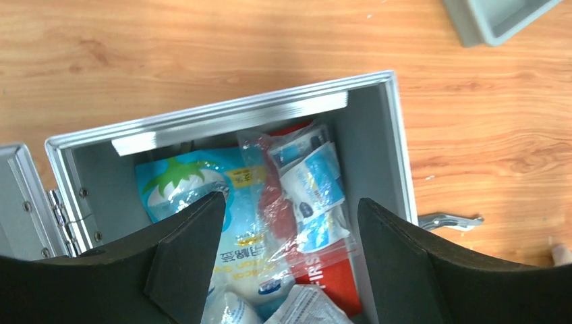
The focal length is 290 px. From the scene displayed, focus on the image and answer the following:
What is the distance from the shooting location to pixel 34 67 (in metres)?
0.212

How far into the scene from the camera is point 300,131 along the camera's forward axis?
0.728 ft

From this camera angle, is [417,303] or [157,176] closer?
[417,303]

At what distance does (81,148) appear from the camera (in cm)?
13.1

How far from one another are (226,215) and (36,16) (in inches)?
7.86

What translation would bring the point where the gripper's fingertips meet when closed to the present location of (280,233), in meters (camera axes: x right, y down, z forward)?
(-0.007, 0.034, 0.076)

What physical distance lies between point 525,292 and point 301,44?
238mm

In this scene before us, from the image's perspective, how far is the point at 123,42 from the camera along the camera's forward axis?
0.727ft

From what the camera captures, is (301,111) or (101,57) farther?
(101,57)

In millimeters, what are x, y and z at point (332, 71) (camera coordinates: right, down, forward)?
(37, -83, 256)

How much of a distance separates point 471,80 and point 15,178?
13.58 inches

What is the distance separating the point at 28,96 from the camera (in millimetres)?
214

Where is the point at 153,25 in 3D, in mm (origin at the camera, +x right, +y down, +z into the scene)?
(-107, -109, 224)

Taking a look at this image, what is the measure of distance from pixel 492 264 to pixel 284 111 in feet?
0.333

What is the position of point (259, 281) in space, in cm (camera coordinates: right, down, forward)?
(-2.6, 9.4, 23.5)

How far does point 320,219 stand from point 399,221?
0.130m

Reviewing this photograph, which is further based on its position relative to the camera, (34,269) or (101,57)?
(101,57)

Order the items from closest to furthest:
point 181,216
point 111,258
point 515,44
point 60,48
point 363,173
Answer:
point 111,258, point 181,216, point 363,173, point 60,48, point 515,44

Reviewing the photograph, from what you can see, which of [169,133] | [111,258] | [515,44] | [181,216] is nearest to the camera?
[111,258]

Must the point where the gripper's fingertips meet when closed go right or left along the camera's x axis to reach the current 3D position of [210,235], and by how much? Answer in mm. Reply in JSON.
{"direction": "left", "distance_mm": 35}

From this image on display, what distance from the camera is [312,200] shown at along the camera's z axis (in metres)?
0.227

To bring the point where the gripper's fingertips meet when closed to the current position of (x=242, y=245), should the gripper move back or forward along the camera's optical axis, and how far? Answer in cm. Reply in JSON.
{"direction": "forward", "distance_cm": 6.5}

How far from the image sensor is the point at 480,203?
0.304 metres

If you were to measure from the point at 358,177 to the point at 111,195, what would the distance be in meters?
0.151

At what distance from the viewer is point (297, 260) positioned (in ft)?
0.776

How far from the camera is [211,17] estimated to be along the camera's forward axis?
0.760ft

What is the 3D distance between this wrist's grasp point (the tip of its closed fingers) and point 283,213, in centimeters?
7.5
